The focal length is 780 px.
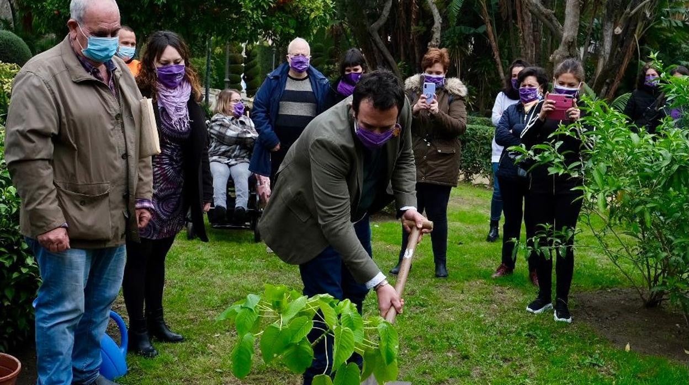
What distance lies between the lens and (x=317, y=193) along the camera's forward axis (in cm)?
363

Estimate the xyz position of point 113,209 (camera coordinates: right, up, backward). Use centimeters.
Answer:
(-112, -8, -376)

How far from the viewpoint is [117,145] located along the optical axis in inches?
148

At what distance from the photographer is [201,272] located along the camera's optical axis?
6.81 meters

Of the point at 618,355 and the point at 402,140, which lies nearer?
the point at 402,140

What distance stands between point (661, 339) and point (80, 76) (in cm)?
430

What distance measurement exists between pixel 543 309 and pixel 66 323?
3.73 m

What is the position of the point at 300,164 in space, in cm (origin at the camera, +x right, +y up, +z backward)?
(-22, 14, -384)

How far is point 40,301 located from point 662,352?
158 inches

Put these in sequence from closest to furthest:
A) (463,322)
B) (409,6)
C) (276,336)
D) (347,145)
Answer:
(276,336), (347,145), (463,322), (409,6)

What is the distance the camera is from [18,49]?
12047 millimetres

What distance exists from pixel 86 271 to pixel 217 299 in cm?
233

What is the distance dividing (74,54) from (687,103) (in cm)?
381

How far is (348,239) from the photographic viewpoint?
3.60 m

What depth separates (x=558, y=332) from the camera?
5.60 metres

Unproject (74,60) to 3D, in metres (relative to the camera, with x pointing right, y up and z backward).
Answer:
(-1.25, 0.61, -3.61)

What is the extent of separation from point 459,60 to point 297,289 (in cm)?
1449

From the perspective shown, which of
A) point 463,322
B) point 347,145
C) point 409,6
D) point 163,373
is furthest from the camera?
point 409,6

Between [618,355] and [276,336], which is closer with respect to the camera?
[276,336]

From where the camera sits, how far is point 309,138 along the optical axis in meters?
3.75

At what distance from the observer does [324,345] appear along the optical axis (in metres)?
3.90

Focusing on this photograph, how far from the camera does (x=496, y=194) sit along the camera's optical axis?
27.5 ft

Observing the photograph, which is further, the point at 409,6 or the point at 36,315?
the point at 409,6
